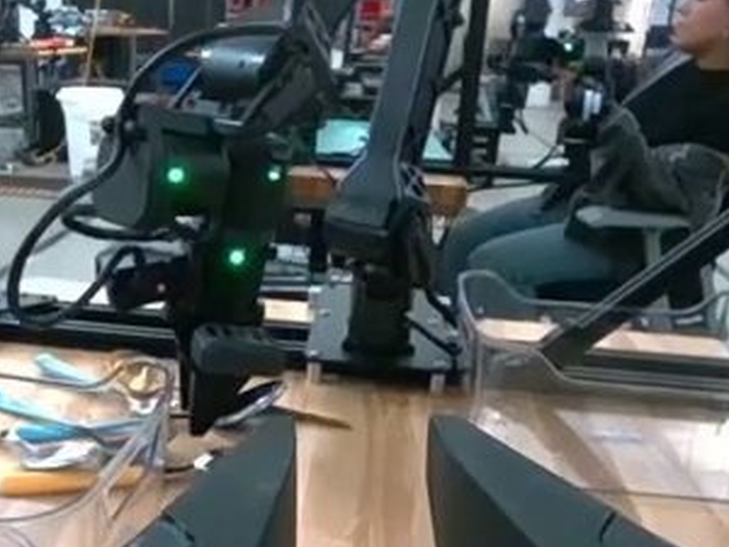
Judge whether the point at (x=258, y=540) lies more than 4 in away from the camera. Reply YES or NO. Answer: NO
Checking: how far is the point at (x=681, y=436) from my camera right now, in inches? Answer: 21.6
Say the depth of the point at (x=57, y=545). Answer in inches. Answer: 17.0
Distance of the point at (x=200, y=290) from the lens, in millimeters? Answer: 513
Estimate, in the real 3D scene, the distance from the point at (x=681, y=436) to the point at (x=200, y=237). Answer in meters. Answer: 0.352
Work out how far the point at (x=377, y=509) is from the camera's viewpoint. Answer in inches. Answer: 19.9
